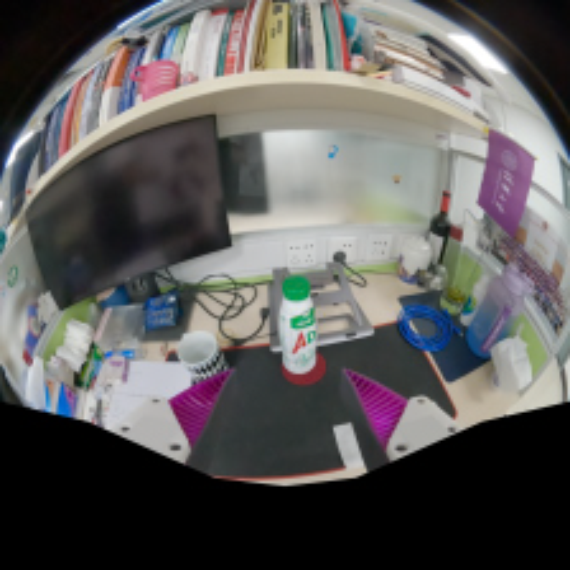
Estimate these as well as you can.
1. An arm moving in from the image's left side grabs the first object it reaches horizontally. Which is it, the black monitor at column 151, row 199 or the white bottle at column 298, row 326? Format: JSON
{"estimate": "the black monitor"}
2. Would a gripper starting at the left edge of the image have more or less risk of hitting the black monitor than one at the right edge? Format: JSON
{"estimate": "more"}
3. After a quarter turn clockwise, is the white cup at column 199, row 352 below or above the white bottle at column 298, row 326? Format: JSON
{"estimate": "above"}
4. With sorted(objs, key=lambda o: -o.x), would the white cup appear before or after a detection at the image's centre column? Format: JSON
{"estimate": "after"}
